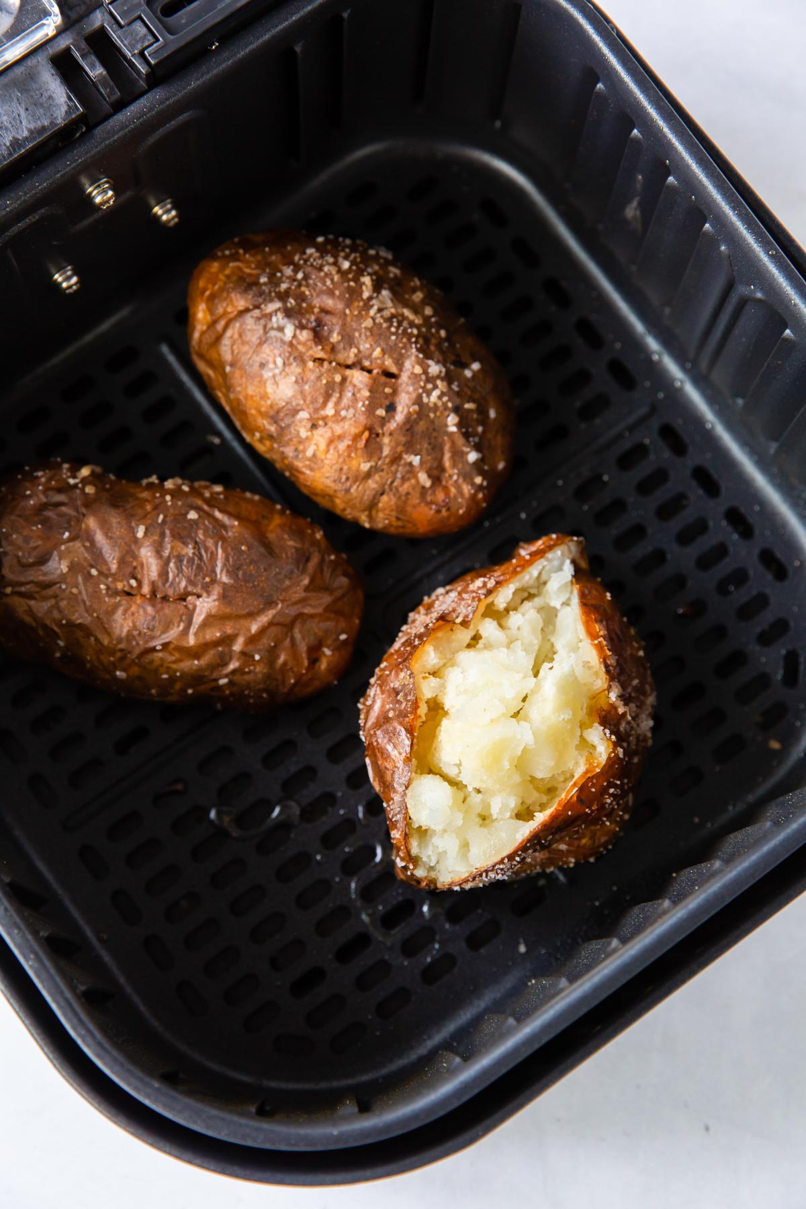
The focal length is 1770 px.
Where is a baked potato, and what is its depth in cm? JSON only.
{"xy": [509, 721], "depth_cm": 48.6}
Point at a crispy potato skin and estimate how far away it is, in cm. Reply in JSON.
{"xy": [583, 797], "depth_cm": 48.0}
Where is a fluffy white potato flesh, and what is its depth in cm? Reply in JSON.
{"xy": [503, 721], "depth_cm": 48.7}
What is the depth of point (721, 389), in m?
0.563
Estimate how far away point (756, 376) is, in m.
0.542
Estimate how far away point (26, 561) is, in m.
0.511
